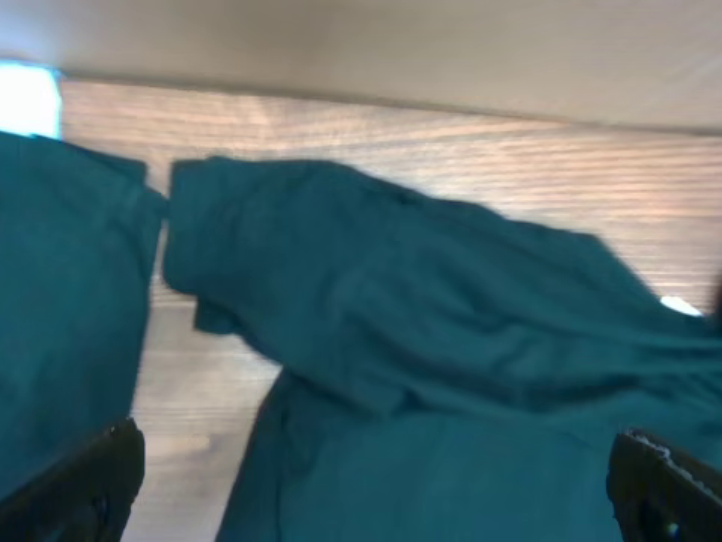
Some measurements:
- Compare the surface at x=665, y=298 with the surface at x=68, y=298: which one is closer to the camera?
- The surface at x=68, y=298.
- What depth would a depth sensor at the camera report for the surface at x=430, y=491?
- Around 349 millimetres.
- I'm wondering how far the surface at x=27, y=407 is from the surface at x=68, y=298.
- Around 71 millimetres.
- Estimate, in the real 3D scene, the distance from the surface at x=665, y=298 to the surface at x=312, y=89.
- Around 335 millimetres.
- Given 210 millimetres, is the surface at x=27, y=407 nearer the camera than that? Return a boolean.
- False
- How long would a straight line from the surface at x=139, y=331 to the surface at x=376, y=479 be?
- Around 196 millimetres.
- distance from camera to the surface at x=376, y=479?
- Around 346 millimetres.
